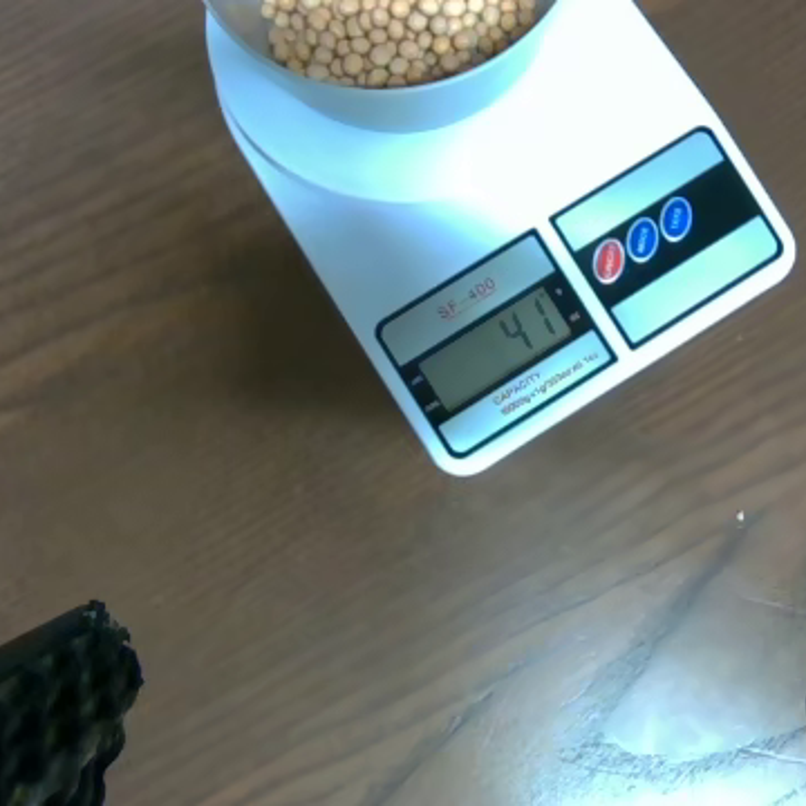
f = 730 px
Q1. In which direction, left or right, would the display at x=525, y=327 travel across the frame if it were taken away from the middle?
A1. Right

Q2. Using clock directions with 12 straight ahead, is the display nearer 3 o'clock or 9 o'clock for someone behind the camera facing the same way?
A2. 3 o'clock

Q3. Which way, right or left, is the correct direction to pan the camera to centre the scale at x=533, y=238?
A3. Right

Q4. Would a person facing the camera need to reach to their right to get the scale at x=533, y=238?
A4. No

